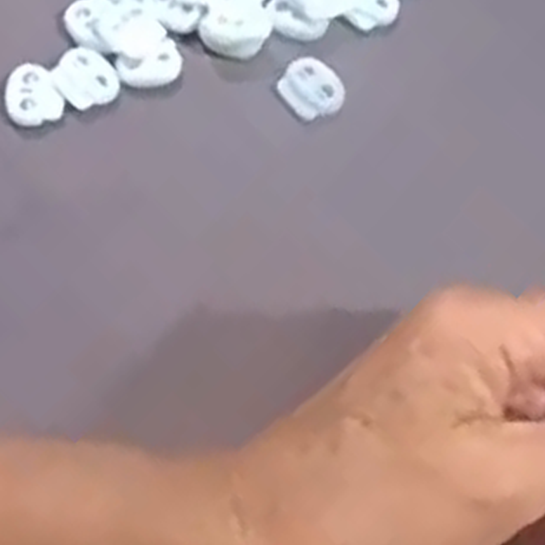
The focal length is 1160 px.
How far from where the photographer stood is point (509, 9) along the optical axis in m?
0.51

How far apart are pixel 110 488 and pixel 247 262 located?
0.779 feet

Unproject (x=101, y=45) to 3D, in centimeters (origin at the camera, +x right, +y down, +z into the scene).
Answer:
(-5.8, -7.7, 39.7)

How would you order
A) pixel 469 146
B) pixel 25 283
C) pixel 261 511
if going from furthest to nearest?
pixel 469 146
pixel 25 283
pixel 261 511

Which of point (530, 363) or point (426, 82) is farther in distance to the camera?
point (426, 82)

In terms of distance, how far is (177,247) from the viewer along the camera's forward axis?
0.49 m

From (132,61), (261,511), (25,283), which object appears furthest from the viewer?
(25,283)

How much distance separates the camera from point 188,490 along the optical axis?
267 millimetres

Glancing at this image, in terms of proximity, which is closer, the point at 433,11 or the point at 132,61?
the point at 132,61

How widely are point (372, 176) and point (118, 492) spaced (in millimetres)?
265

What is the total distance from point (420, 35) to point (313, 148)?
0.219 feet

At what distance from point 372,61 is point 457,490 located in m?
0.27

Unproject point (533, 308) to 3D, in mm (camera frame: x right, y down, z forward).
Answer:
(63, 9, 277)

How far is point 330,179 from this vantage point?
499 millimetres

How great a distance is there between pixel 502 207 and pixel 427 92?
0.213 feet

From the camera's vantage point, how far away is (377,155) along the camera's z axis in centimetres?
50.4

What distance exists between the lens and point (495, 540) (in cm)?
26.5

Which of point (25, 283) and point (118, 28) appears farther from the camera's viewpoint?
point (25, 283)

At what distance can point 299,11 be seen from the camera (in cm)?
40.2

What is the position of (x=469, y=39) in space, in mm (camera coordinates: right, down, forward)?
(85, -101, 501)

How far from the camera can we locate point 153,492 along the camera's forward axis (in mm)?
268

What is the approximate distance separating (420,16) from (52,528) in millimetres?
300

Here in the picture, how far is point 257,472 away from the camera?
0.864 ft
